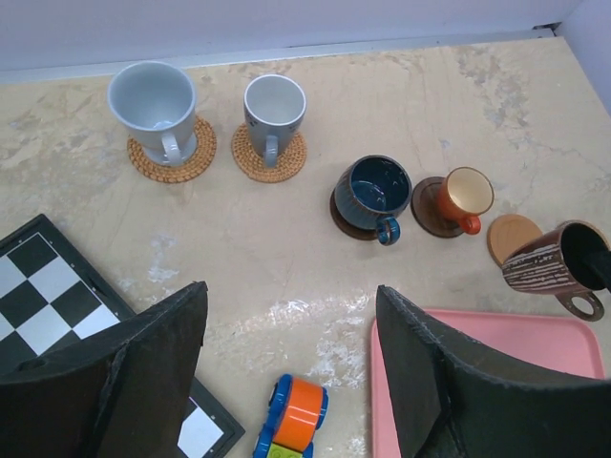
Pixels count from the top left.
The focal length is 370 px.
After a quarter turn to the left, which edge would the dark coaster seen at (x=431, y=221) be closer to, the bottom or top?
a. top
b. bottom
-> a
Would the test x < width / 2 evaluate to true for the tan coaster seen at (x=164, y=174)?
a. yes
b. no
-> a
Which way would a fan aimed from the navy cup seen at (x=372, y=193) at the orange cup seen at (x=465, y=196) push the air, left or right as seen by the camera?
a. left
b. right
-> b
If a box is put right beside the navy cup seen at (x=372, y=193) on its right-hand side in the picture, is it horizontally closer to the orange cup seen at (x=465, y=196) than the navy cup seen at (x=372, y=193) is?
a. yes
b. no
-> a
